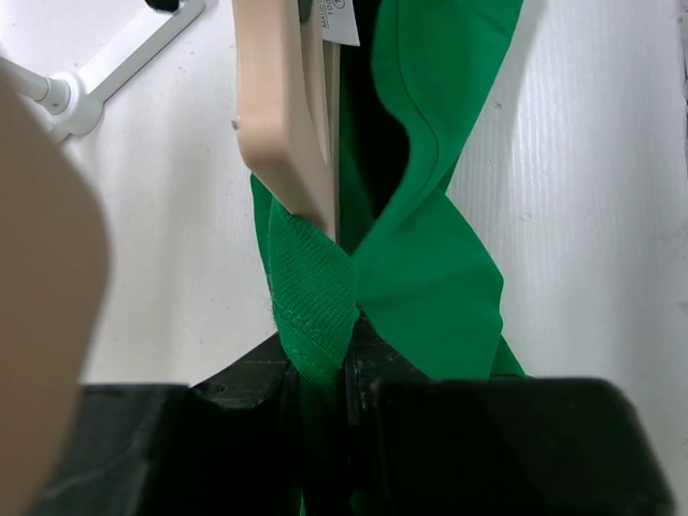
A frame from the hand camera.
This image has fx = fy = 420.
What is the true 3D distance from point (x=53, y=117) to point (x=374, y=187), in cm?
36.4 centimetres.

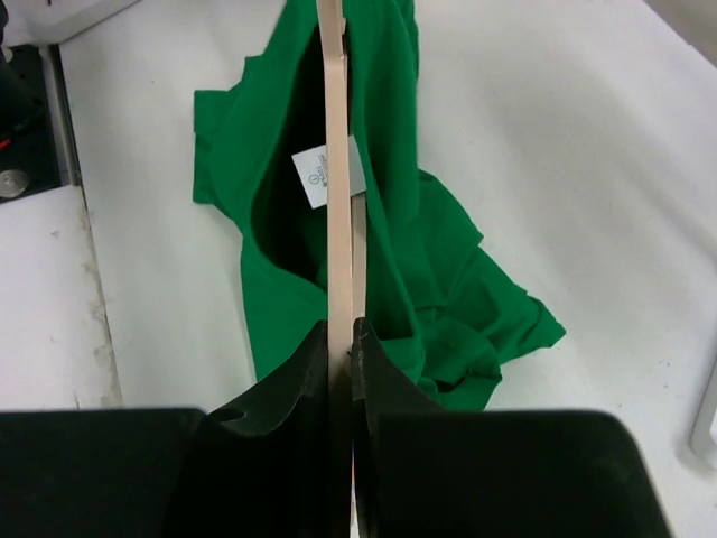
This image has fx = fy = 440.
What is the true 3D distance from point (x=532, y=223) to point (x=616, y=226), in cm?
8.0 centimetres.

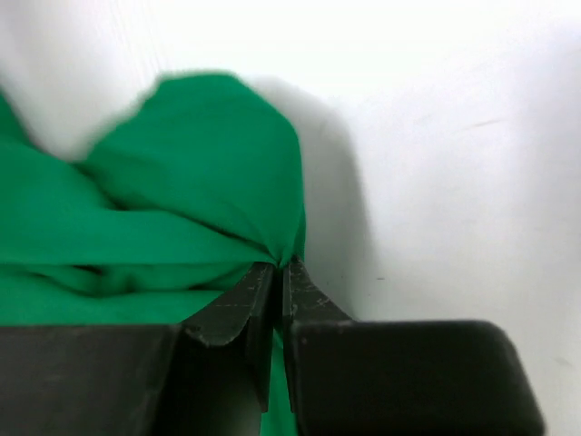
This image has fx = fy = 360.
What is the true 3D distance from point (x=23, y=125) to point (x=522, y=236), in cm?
31.2 centimetres.

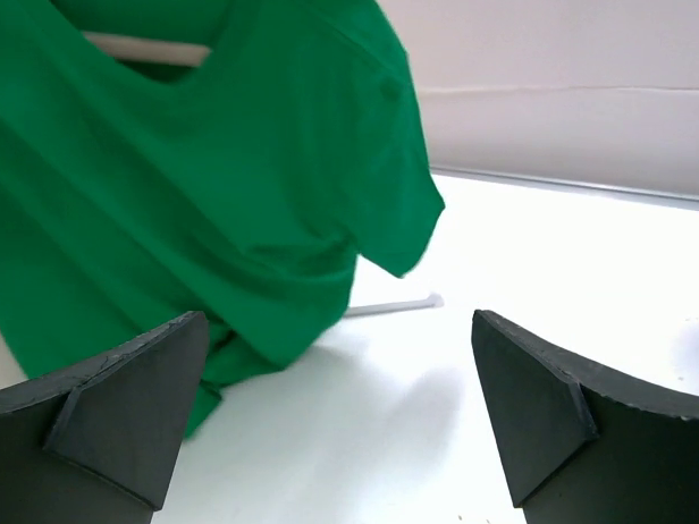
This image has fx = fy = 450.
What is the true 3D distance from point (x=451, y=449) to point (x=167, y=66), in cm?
47.1 centimetres.

